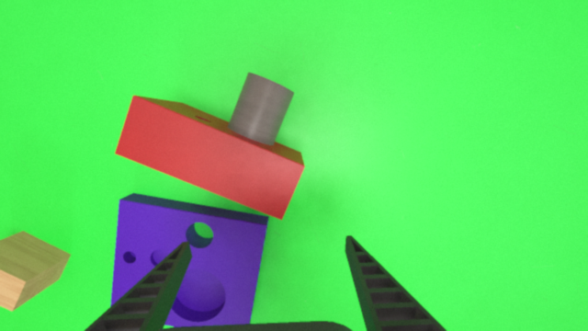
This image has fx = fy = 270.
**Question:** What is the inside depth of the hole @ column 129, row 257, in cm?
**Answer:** 0.9

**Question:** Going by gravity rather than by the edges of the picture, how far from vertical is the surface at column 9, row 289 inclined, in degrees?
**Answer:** 90

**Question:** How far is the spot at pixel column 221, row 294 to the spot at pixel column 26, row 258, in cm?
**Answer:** 14.2

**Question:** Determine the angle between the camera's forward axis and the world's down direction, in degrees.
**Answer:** 9

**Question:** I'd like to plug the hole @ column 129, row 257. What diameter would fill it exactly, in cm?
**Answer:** 1.0

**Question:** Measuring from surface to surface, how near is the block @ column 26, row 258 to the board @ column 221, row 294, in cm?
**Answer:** 4.5

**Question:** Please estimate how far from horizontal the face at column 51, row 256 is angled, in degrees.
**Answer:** 90

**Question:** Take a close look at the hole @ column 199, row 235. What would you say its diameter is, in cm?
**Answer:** 2.0

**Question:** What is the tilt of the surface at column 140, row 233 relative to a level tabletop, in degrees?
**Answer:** 0

